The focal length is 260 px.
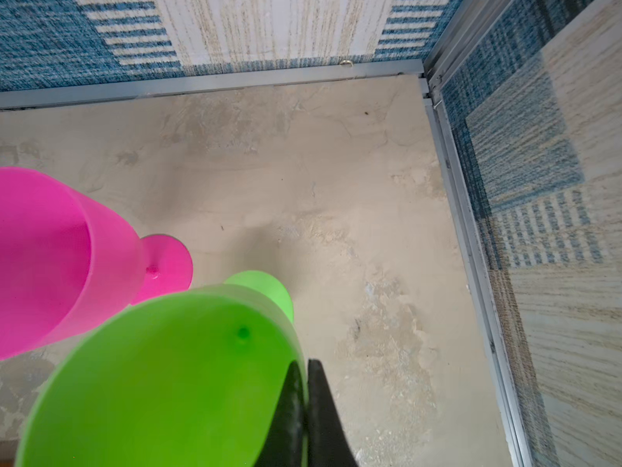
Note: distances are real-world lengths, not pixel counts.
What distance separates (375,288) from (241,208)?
175 mm

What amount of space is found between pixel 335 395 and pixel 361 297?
9.9 centimetres

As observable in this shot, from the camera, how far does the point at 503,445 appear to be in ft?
0.954

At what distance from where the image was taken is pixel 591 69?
9.00 inches

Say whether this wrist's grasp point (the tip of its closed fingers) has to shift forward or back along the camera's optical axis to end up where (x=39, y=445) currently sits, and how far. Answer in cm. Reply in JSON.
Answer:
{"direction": "back", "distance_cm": 2.8}

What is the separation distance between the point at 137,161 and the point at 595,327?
19.43 inches

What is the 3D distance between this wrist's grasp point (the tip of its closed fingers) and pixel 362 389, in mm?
224

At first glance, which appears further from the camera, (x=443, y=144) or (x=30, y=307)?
(x=443, y=144)

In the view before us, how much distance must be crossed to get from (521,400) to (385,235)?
0.269m

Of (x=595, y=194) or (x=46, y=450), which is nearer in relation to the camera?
(x=46, y=450)

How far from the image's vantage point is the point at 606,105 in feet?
0.730

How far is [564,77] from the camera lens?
0.249 meters

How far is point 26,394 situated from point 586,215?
1.803 feet

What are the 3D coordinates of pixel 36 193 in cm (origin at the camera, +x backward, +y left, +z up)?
(-13.9, 15.0, 2.1)

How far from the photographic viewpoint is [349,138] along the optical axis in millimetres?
330

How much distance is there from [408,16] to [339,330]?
1.176 feet

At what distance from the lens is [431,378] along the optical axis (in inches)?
11.56

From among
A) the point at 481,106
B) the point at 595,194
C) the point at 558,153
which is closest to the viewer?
the point at 595,194

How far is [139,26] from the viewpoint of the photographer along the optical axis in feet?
0.905

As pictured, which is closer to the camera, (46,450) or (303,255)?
(46,450)

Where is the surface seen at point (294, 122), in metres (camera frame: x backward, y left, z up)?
(-0.326, 0.021, 0.130)

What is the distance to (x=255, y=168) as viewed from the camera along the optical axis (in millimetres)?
310

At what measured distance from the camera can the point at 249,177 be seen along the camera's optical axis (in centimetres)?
30.8

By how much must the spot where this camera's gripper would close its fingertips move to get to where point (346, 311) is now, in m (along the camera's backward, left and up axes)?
(-0.200, -0.043, -0.032)

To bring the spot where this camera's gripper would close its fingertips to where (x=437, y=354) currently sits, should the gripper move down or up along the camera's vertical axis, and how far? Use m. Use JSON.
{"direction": "down", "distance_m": 0.077}

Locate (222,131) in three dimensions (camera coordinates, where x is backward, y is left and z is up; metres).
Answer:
(-0.314, 0.107, 0.115)

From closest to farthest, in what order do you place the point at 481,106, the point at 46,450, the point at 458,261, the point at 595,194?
the point at 46,450, the point at 595,194, the point at 458,261, the point at 481,106
